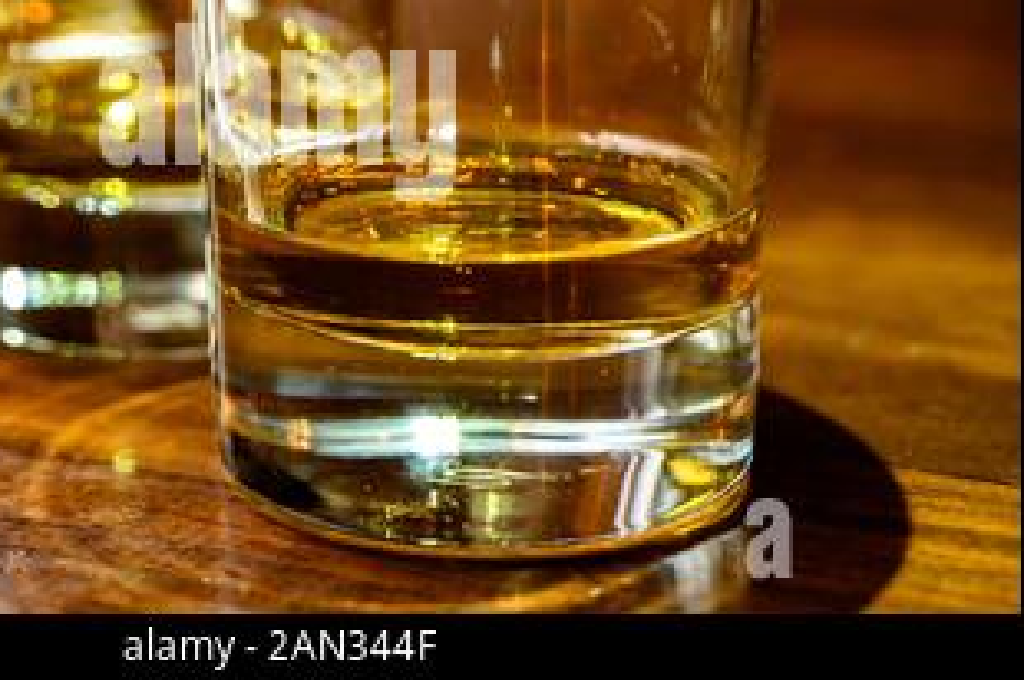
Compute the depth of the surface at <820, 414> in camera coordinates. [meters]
0.453 meters
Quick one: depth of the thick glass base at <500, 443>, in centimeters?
40.3 centimeters
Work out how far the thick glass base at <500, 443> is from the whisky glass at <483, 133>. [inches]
1.6 inches
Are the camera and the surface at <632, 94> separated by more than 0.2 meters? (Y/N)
Y
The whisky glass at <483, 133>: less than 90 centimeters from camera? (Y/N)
Y
